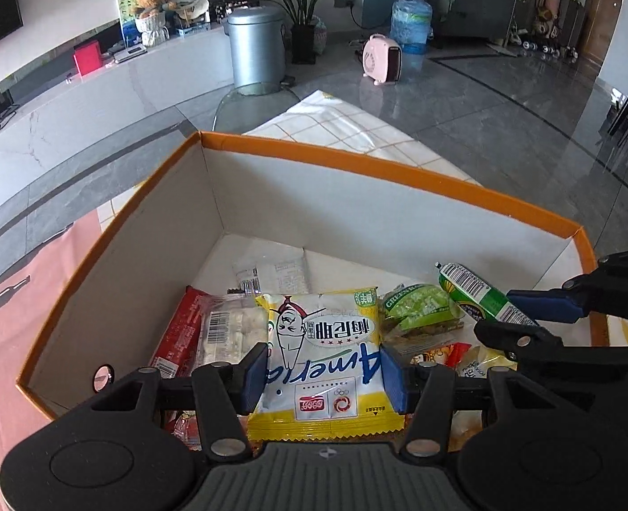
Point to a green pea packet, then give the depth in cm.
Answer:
[419, 308], 20.5 cm

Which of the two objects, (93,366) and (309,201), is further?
(309,201)

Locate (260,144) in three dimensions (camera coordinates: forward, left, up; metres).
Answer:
(0.219, 0.037, 0.077)

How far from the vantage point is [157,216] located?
205mm

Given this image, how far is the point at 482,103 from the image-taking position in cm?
139.9

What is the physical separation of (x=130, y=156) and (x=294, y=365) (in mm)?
1265

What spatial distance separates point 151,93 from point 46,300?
51.71 inches

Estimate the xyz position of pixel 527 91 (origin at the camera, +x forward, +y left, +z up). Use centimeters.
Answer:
(163.5, -137.0, 108.9)

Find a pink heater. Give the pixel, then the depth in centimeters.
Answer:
(384, 59), 132.3 centimeters

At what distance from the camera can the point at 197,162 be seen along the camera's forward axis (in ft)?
0.76

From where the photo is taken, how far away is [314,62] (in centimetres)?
161.6

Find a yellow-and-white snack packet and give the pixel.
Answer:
(326, 357)

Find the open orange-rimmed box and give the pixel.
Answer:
[384, 164]

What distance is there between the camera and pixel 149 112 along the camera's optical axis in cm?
127.2

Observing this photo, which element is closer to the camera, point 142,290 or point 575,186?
point 142,290

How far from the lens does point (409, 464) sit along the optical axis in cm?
5.2

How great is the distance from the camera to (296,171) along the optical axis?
23.3cm

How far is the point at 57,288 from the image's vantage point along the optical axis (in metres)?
0.26

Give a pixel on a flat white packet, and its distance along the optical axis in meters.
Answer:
(273, 273), 0.269 meters

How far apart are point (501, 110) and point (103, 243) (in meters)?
1.77

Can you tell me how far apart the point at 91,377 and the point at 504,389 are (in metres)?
0.21

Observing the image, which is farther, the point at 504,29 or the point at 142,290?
the point at 504,29

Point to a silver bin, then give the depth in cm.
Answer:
[257,48], 118.7 cm
